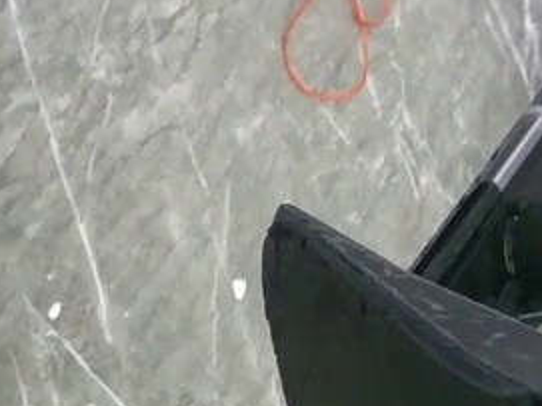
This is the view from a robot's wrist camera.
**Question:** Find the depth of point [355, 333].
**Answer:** ~11.2 cm

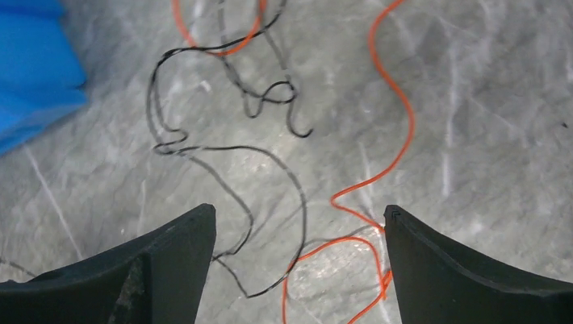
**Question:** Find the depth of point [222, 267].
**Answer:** ~25.0 cm

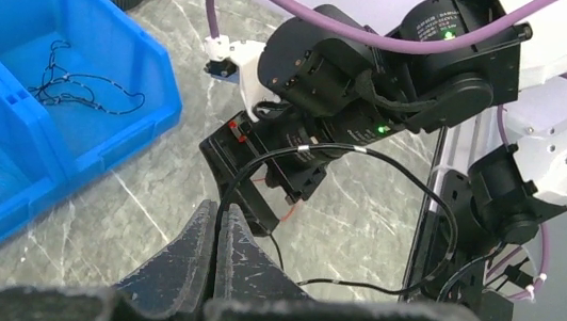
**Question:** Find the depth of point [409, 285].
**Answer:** ~54.3 cm

